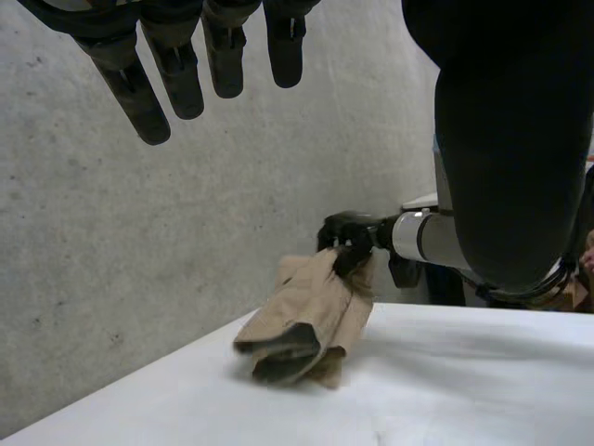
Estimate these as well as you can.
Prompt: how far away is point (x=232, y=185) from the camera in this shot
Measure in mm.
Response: Roughly 932mm.

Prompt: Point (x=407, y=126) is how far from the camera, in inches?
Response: I'd estimate 76.3in.

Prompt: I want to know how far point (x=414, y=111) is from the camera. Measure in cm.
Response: 203.5cm or so.

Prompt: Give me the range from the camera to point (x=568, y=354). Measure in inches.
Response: Somewhere near 19.0in.

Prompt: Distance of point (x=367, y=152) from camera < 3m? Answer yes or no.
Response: Yes

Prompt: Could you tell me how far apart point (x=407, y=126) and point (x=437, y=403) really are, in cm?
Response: It's about 173.0cm.

